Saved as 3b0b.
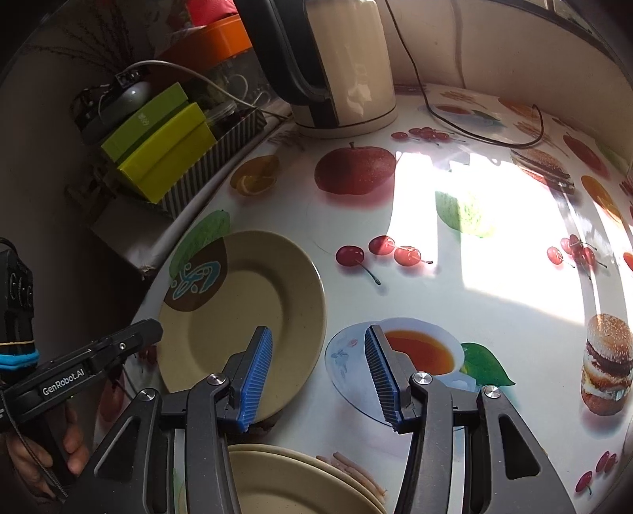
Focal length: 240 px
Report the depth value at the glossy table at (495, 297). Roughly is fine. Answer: 129 mm
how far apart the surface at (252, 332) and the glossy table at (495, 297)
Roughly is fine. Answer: 167 mm
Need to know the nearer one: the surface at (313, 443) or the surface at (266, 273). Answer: the surface at (313, 443)
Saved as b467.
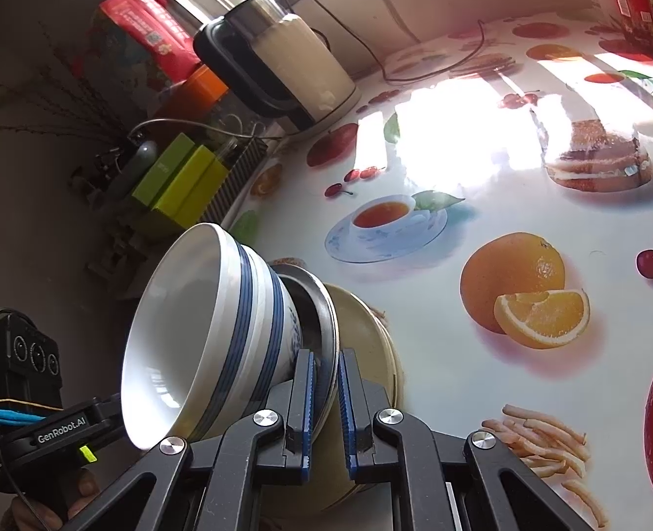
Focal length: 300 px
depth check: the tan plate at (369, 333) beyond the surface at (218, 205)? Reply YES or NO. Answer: NO
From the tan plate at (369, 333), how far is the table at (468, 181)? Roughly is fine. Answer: 139 mm
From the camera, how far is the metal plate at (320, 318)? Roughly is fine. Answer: 133 mm
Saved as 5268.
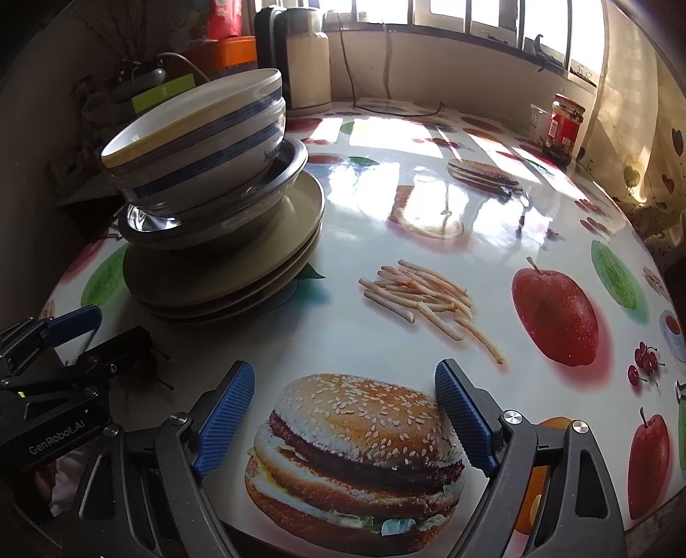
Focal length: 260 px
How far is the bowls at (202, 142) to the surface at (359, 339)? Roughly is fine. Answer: 117 mm
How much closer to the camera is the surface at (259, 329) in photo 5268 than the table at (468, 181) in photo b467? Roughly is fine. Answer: 66 mm
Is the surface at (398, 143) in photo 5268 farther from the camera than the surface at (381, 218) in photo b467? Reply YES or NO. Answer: YES
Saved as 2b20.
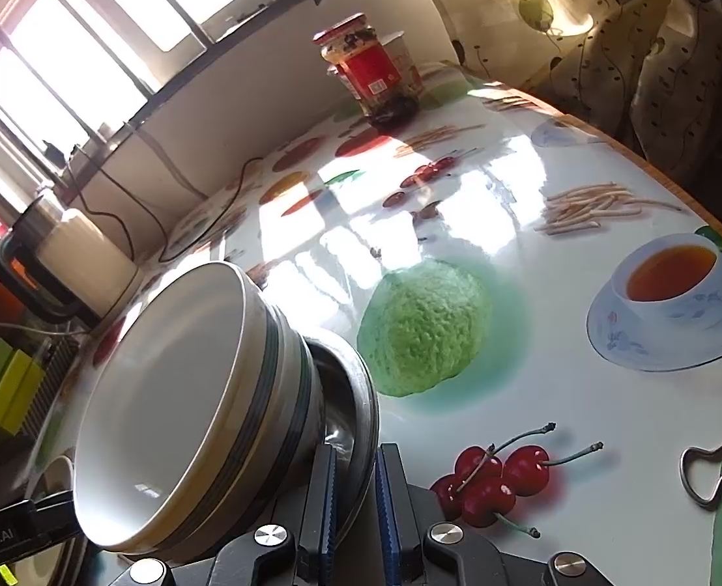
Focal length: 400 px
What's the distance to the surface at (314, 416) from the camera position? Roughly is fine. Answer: 117 mm
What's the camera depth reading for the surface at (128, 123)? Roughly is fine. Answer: 596 mm
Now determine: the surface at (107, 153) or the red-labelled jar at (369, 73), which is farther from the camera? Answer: the surface at (107, 153)
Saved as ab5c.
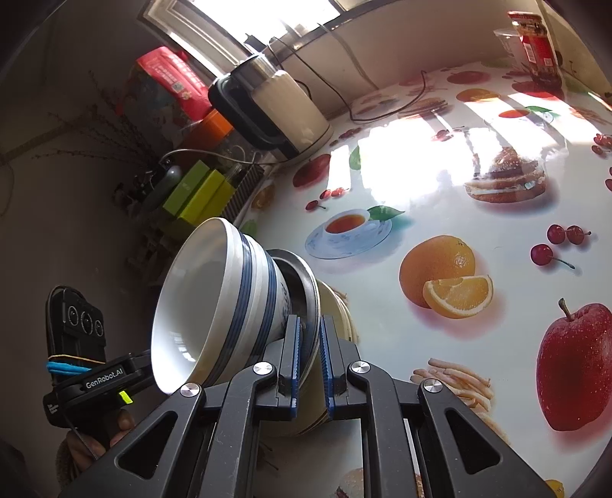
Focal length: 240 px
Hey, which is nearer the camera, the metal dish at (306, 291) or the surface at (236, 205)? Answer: the metal dish at (306, 291)
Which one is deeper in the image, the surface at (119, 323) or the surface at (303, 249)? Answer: the surface at (119, 323)
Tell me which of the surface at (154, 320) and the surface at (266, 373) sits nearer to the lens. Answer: the surface at (266, 373)
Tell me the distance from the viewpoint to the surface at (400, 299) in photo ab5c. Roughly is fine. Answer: 171 mm
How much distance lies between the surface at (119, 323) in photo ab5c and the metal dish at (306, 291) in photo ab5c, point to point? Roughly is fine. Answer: 1033 mm
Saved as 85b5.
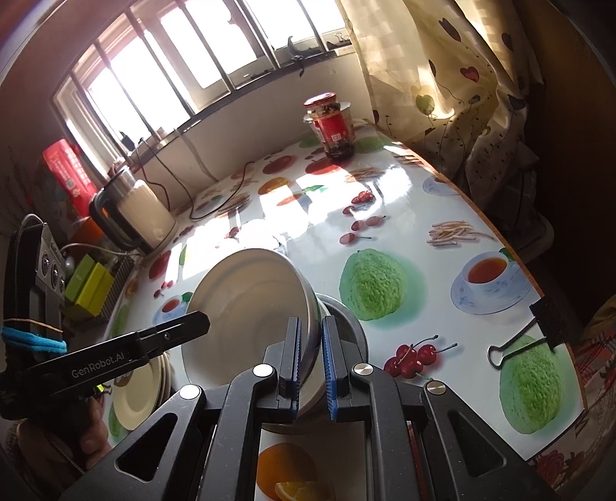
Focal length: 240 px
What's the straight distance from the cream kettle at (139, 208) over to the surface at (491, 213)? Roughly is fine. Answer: 907 mm
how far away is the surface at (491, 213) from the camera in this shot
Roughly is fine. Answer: 486 mm
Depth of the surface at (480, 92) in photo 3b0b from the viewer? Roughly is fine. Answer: 268 mm
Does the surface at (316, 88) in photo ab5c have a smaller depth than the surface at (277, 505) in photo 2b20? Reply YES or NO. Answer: NO
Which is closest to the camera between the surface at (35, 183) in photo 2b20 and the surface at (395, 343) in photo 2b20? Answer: the surface at (395, 343) in photo 2b20
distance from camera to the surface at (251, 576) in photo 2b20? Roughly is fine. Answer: 57 mm
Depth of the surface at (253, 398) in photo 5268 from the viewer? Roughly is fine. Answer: 114 mm
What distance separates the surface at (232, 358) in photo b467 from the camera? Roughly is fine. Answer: 92 mm
